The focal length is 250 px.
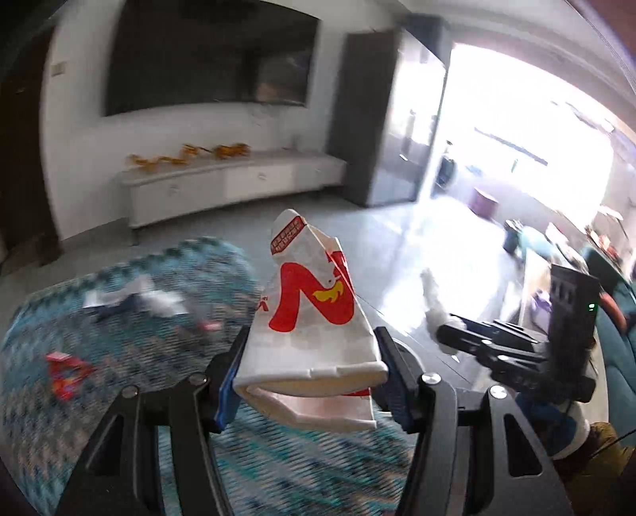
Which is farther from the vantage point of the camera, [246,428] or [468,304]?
[468,304]

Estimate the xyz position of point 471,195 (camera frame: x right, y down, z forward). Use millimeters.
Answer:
(2477, -1142, 3168)

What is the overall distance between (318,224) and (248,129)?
0.93 metres

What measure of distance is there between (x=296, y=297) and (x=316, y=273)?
1.8 cm

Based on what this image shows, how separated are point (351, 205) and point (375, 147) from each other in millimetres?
587

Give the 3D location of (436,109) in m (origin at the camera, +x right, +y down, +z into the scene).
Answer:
(1.331, -1.731, 2.015)

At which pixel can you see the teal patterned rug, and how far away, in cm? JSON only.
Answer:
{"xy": [126, 361], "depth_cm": 26.0}

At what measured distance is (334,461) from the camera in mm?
217

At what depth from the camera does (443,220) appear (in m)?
2.39

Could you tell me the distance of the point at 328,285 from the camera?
12.8 centimetres

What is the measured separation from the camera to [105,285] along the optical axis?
0.36 meters

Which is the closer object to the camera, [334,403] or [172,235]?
[334,403]

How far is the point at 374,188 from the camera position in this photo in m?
2.06

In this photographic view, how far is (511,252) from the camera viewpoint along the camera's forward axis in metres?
2.06

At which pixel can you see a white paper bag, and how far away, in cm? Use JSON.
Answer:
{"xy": [314, 317], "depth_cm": 11.4}

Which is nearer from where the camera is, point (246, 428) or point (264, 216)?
point (246, 428)

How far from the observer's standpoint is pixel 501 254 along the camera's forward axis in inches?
79.22

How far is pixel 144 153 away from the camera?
46.00 inches

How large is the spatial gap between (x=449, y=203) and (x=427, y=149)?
1148 millimetres

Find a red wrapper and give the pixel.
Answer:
(66, 371)
